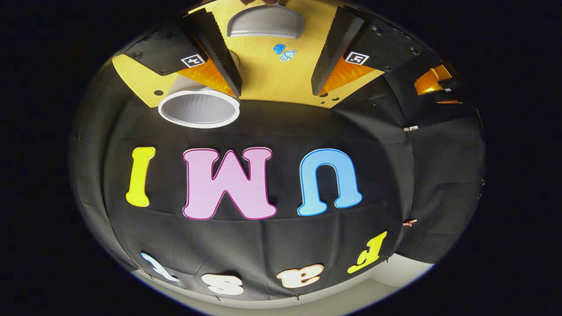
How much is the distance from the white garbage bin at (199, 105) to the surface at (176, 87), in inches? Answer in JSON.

{"result_in": 7.6}

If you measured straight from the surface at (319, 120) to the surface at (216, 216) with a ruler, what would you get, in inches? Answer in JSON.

{"result_in": 27.5}

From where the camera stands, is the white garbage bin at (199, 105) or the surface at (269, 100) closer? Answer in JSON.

{"result": "white garbage bin at (199, 105)"}

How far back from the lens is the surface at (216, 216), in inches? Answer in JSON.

{"result_in": 18.0}

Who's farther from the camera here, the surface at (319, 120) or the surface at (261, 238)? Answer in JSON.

{"result": "surface at (319, 120)"}

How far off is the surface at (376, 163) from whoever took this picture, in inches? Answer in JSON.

{"result_in": 26.8}

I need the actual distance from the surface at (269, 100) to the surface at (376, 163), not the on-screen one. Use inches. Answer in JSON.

{"result_in": 28.9}

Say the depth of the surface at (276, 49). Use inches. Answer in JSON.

{"result_in": 12.8}

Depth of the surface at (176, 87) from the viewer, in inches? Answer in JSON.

{"result_in": 8.4}

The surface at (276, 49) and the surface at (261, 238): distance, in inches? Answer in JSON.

{"result_in": 31.1}

